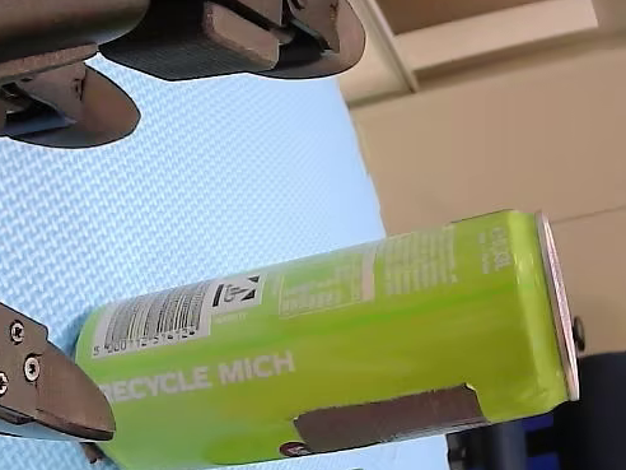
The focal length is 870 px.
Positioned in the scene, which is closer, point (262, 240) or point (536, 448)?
point (262, 240)

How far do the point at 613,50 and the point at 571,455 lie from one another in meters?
1.169

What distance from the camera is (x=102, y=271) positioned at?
27.6 cm

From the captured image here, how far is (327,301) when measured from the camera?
0.724 feet

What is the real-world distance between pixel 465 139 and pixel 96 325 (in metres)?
2.261

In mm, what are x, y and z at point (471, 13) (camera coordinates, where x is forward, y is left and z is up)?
(2445, -487, 666)

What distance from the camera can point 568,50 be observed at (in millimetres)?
2357

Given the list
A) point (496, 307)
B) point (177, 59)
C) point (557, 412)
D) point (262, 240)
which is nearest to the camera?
point (177, 59)

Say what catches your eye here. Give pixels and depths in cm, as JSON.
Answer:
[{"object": "green can", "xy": [327, 347], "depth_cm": 21.7}]

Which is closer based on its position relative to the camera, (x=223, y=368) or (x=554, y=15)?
(x=223, y=368)

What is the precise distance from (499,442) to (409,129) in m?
0.949

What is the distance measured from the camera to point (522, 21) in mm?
2421

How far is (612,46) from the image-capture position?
2303 millimetres

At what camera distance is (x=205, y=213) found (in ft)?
1.193

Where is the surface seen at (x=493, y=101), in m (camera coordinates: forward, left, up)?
(2.396, -0.527, 0.388)

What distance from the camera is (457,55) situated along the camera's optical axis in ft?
8.139

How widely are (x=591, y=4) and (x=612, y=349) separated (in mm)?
1037

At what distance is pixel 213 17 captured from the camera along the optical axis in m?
0.139
